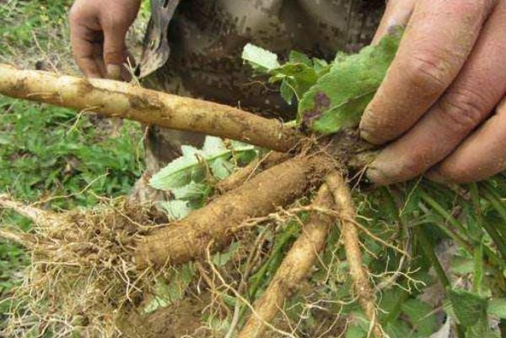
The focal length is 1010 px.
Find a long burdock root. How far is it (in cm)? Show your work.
Location: (231, 211)
Edges: (137, 264), (329, 160)
Apparent size = sqrt((329 - 137)**2 + (264 - 160)**2) = 218 px
Actual size ~ 9.5 cm
Depth = focal length * actual size / apparent size = 1010 * 9.5 / 218 = 44.0 cm
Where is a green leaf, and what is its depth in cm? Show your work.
Location: (347, 88)
Edges: (309, 126), (401, 31)
Apparent size = sqrt((401 - 309)**2 + (126 - 31)**2) = 132 px
Actual size ~ 5.5 cm
Depth = focal length * actual size / apparent size = 1010 * 5.5 / 132 = 42.1 cm
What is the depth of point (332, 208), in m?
0.442
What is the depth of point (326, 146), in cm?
44.8
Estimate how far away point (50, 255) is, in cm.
42.8
